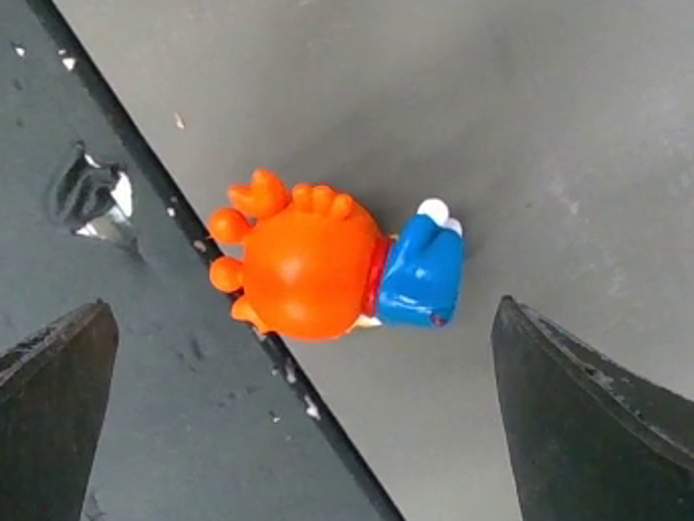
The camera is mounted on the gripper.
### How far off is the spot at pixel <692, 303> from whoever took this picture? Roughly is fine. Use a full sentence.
The camera sees the spot at pixel <692, 303> at a depth of 0.17 metres.

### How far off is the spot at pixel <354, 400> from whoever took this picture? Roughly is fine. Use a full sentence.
The camera sees the spot at pixel <354, 400> at a depth of 0.18 metres.

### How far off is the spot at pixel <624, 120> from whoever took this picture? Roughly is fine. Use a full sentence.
The camera sees the spot at pixel <624, 120> at a depth of 0.16 metres.

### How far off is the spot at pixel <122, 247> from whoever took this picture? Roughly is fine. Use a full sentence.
The camera sees the spot at pixel <122, 247> at a depth of 0.17 metres.

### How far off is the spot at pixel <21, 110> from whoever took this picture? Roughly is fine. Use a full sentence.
The camera sees the spot at pixel <21, 110> at a depth of 0.16 metres.

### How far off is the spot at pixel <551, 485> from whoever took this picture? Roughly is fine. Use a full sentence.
The camera sees the spot at pixel <551, 485> at a depth of 0.12 metres.

